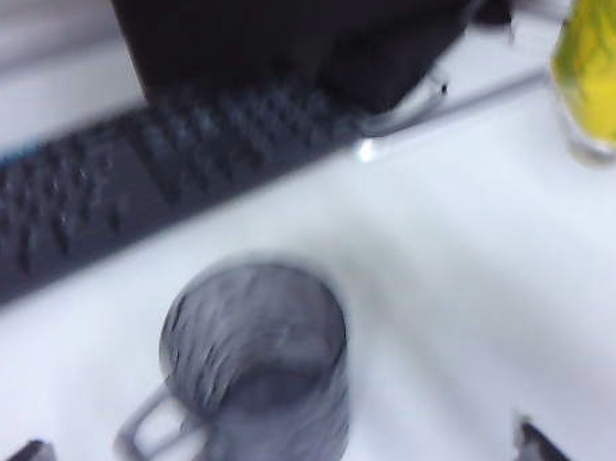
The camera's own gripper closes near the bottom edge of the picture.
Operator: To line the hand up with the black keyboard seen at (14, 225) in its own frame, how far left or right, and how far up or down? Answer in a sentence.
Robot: To line the gripper up with the black keyboard seen at (14, 225) in its own frame, it should move 209 millimetres to the left and 127 millimetres down.
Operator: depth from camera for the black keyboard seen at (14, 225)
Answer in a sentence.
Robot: The camera's distance to the black keyboard comes out to 404 millimetres.
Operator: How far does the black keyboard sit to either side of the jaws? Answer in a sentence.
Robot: The arm's lateral step to align the jaws with the black keyboard is 209 millimetres to the left.
